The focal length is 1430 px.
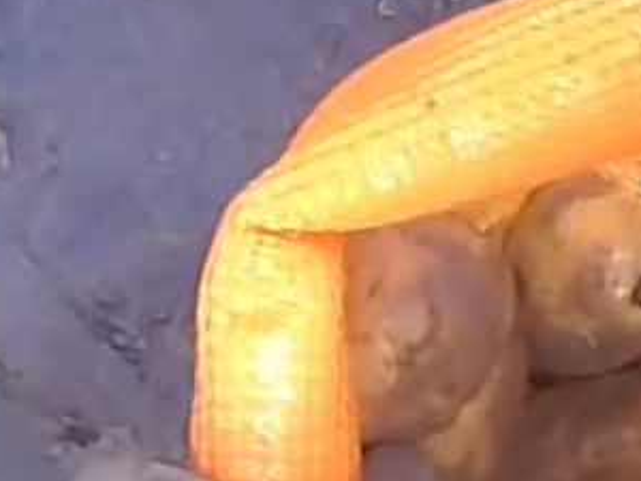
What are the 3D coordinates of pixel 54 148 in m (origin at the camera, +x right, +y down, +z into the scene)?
(-0.104, -0.036, 0.574)

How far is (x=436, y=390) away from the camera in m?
0.348

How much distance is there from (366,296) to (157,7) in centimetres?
28.2

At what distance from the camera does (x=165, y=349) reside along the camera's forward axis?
0.539 meters

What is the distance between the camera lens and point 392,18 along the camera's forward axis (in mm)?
579

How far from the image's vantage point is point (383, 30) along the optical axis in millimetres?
578

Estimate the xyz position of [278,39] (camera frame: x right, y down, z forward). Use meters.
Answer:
(-0.017, -0.081, 0.578)

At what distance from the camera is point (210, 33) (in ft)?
1.908

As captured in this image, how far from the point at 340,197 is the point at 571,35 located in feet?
0.191

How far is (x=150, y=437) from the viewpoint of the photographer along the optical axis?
524mm

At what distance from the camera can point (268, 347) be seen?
11.62 inches

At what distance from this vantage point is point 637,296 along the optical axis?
37.1cm

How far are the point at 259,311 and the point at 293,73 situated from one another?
0.288m

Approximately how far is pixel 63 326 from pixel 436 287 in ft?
0.781

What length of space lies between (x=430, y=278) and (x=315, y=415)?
58mm

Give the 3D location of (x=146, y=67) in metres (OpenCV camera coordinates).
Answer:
(-0.070, -0.069, 0.581)

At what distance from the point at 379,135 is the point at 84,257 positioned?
0.931 feet

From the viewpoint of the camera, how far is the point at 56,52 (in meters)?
0.590
